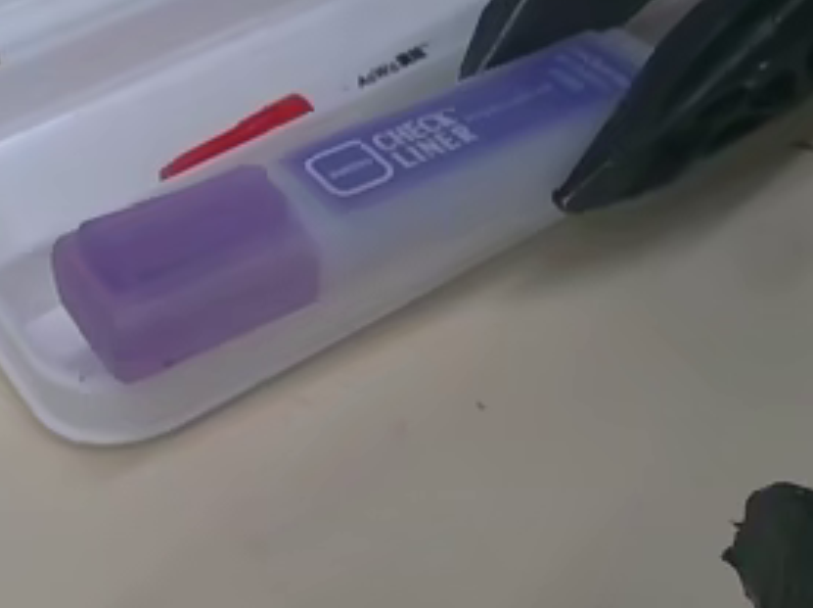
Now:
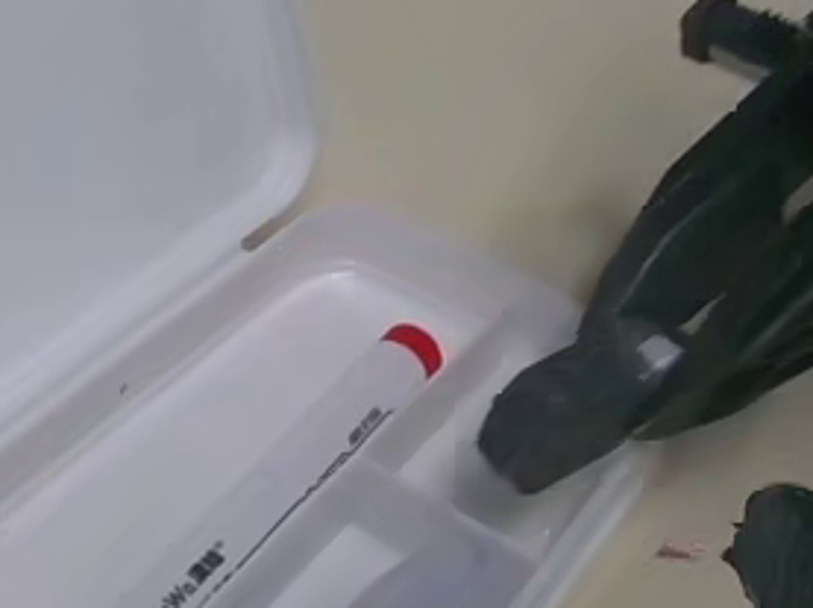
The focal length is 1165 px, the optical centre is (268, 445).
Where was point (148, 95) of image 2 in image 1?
out of view
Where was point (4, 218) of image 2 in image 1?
out of view
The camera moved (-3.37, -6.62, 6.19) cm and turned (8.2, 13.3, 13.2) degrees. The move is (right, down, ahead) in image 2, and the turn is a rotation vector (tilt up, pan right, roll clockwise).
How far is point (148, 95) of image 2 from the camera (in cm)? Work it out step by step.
Match in image 1: out of view, so can't triangulate
Estimated depth ≈ 22.8 cm
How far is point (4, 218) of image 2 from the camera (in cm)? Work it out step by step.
Match in image 1: out of view, so can't triangulate
Estimated depth ≈ 20.9 cm
